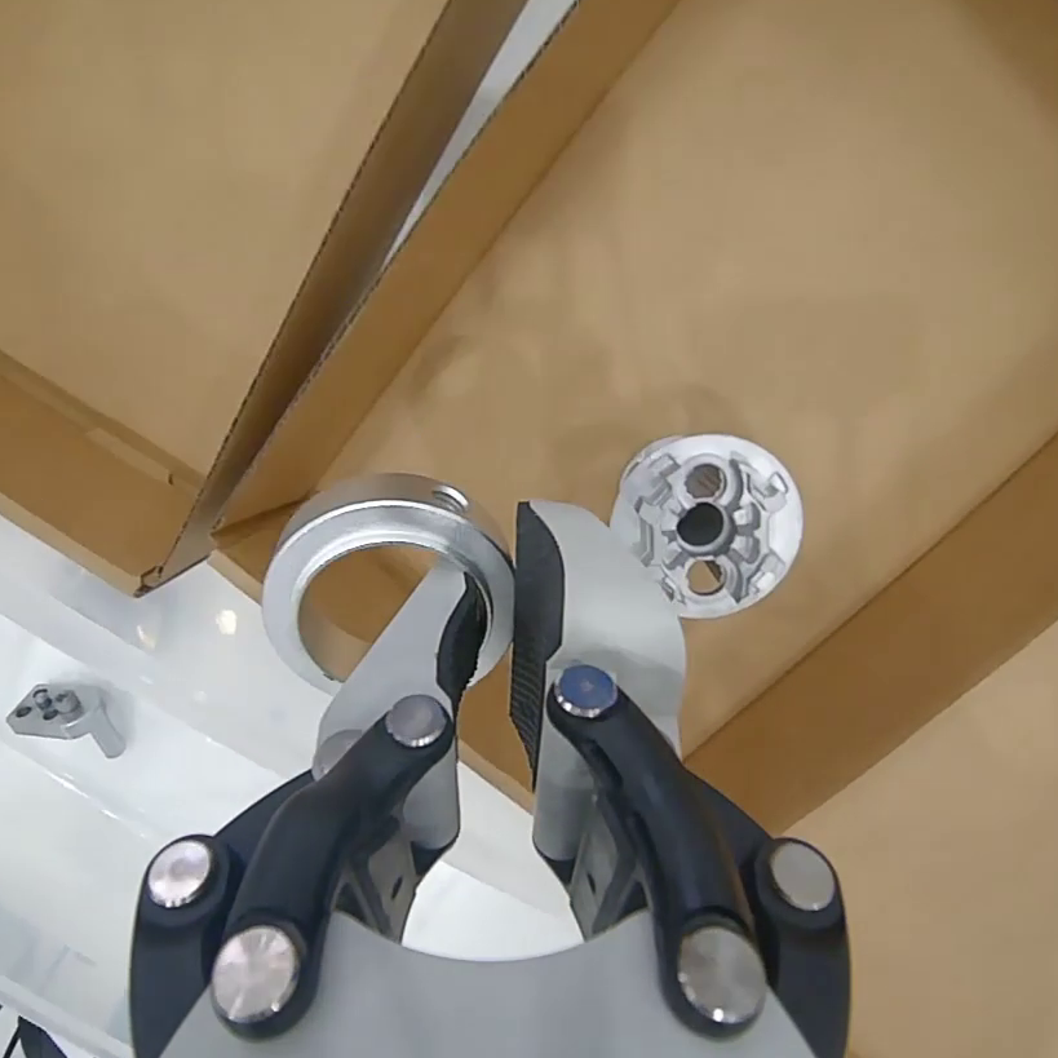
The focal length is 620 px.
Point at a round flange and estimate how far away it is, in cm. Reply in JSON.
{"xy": [707, 508], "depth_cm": 19.9}
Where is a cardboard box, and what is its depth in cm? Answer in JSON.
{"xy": [75, 134], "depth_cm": 23.3}
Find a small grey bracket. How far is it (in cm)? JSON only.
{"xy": [63, 707], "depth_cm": 29.0}
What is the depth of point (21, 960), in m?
0.261
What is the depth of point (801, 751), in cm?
22.2
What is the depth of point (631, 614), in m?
0.095
